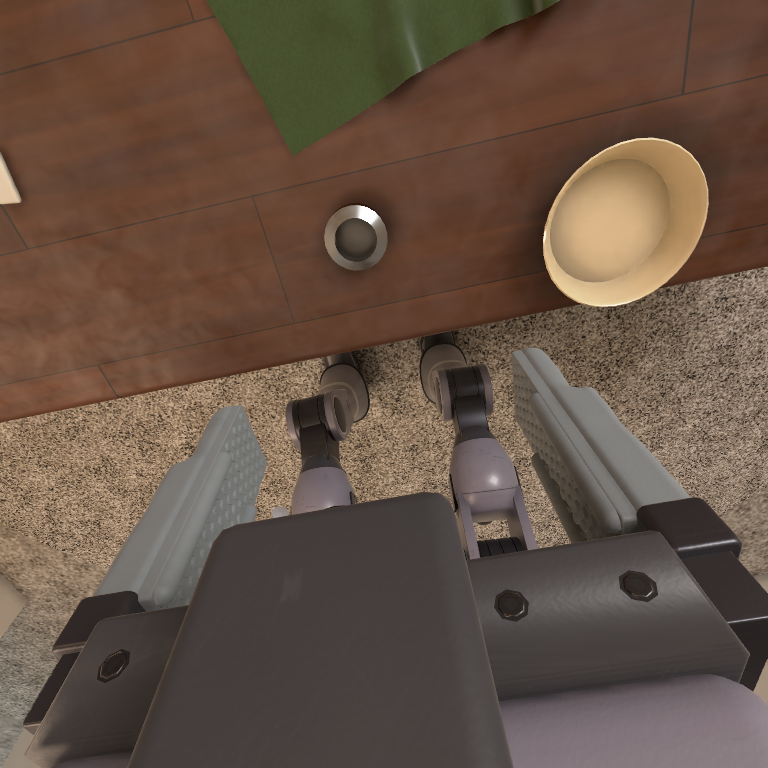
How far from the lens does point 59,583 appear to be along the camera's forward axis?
179.9 centimetres

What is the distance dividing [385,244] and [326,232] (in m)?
0.057

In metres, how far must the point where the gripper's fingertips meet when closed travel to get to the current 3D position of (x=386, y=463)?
1.403

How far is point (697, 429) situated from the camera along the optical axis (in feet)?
4.919

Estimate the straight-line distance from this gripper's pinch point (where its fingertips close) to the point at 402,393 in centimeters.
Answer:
123.8

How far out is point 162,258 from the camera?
1.422 feet

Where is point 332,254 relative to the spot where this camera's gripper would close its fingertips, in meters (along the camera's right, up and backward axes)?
(-0.048, 0.134, -0.260)

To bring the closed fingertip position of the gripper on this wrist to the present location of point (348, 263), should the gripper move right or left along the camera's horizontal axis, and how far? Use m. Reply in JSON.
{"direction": "left", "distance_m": 0.033}

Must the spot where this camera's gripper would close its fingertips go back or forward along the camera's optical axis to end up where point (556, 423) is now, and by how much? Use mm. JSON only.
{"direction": "back", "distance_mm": 47}

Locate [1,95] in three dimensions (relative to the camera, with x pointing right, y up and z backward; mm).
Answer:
(-320, 241, -364)

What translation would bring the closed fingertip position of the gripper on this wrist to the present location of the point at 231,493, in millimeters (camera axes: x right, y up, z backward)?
(-46, -24, 24)

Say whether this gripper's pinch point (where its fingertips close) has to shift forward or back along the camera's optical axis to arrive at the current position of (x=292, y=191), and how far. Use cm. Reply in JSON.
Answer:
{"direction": "forward", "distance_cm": 24.9}

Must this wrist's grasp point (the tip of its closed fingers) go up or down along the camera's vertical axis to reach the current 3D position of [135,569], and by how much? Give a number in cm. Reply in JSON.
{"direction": "down", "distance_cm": 3.1}

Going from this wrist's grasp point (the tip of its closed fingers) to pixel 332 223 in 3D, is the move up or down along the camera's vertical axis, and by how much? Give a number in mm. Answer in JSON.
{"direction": "up", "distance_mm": 158}

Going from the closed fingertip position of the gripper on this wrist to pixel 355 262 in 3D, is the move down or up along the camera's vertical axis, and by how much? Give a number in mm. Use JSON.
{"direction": "up", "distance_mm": 126}

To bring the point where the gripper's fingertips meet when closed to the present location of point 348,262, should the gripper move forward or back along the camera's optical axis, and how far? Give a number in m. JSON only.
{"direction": "forward", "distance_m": 0.261}

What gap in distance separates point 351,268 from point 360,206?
5.7 cm

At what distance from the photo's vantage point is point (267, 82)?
1.193ft

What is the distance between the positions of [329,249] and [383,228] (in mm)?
55

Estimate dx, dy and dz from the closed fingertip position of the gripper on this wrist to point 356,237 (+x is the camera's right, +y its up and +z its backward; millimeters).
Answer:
(-26, 152, -265)
